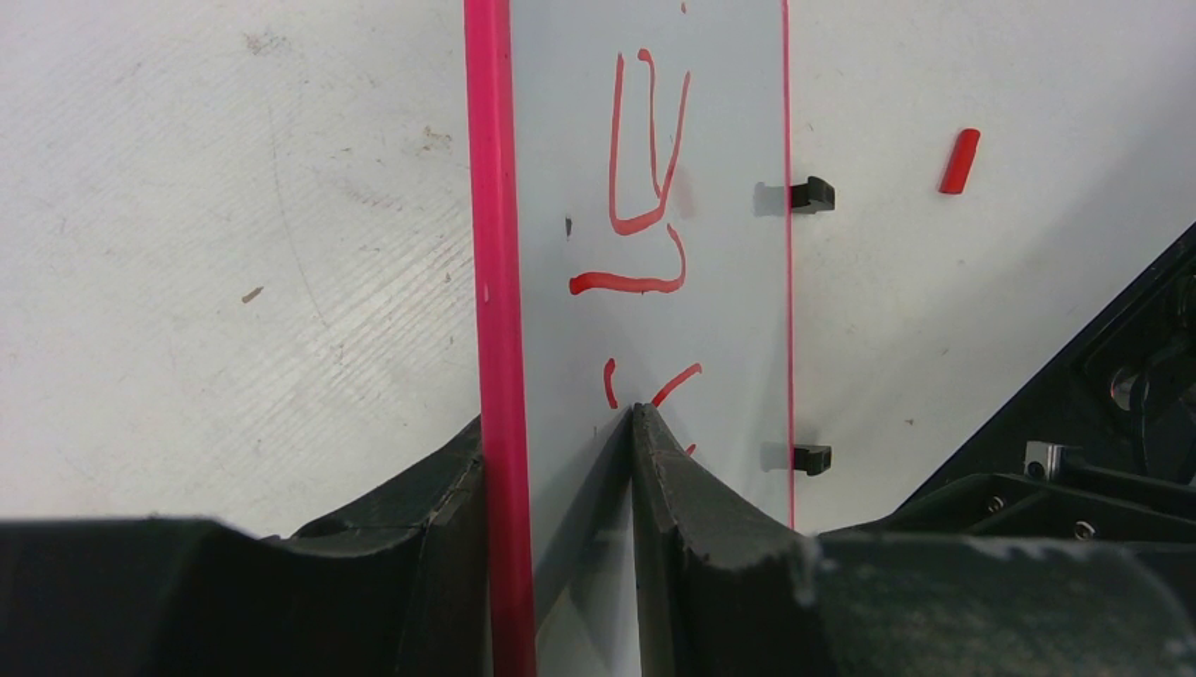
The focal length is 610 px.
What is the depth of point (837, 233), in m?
0.37
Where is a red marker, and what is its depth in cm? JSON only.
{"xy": [969, 137], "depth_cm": 37.2}
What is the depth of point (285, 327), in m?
0.32
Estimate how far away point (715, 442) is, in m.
0.21
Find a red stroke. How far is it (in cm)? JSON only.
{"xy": [591, 281], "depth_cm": 12.6}
